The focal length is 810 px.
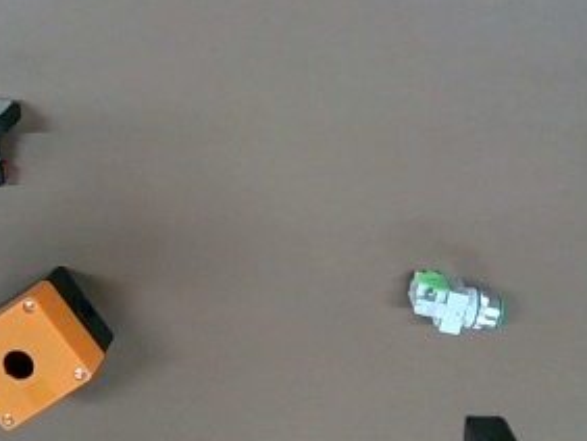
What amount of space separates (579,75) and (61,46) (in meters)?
0.36

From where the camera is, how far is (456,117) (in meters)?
0.56

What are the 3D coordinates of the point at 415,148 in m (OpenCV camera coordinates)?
(0.085, -0.051, 0.563)

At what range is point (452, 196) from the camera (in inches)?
22.53

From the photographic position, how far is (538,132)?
556mm

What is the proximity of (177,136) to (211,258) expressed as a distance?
0.09 metres

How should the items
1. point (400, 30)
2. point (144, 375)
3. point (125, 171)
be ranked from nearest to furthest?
point (400, 30) → point (125, 171) → point (144, 375)

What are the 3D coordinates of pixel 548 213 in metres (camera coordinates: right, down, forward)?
(0.180, -0.006, 0.573)

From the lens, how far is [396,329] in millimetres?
604

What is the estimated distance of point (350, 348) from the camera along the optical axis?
610 millimetres

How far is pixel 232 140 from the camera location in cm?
56.6

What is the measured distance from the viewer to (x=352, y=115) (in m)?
0.56

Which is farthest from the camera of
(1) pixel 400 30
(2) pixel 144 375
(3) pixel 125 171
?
(2) pixel 144 375

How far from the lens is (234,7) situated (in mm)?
538

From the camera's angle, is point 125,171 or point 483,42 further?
point 125,171

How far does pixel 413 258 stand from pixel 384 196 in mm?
51

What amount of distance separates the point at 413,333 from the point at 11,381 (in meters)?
0.28

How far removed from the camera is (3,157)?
0.58 metres

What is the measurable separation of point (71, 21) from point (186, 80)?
0.291 feet

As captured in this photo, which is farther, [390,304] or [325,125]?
[390,304]

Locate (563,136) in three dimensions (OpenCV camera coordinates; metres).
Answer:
(0.186, -0.059, 0.556)

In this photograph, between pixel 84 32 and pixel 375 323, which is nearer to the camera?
pixel 84 32
